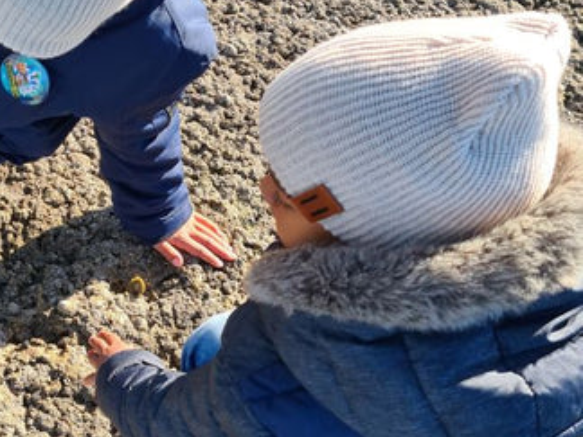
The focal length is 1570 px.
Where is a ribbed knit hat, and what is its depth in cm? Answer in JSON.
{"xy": [421, 124], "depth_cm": 133.9}
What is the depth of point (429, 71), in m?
1.347
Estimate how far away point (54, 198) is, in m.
1.960
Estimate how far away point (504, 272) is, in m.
1.341
